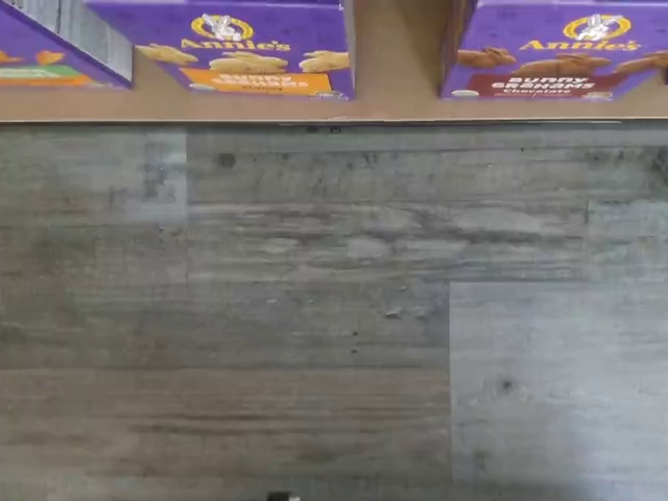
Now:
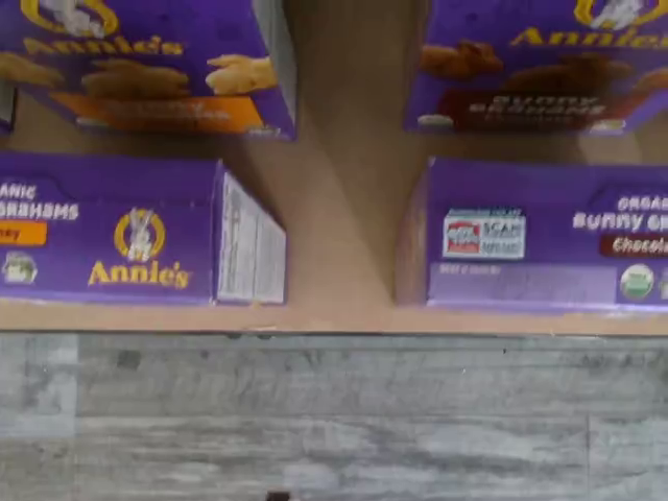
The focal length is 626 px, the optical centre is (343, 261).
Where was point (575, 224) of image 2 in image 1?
out of view
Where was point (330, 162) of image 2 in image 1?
out of view
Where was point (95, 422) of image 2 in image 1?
[202, 208]
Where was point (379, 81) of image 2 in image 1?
out of view
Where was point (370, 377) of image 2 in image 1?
[415, 172]
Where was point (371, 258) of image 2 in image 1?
[420, 61]
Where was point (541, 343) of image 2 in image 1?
[552, 143]
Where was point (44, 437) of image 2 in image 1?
[163, 220]
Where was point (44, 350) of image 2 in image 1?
[160, 153]
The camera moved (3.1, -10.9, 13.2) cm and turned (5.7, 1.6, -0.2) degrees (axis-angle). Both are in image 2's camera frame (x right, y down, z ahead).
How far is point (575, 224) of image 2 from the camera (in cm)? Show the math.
Match in image 1: out of view, so can't triangulate
Depth by eye ≈ 19.5 cm
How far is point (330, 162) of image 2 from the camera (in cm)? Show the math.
Match in image 1: out of view, so can't triangulate
Depth by eye ≈ 40.3 cm
